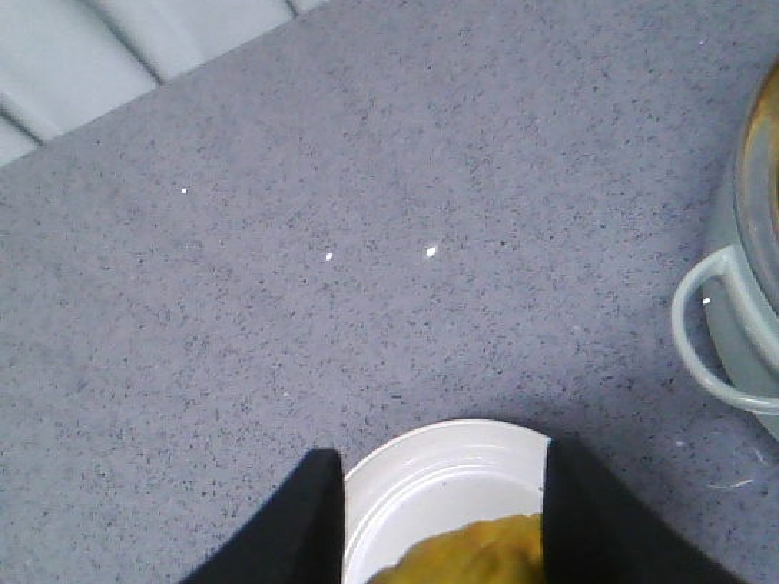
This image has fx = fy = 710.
(1) gap between jaw tips and the white plate? Answer in millimeters.
Solution: 284
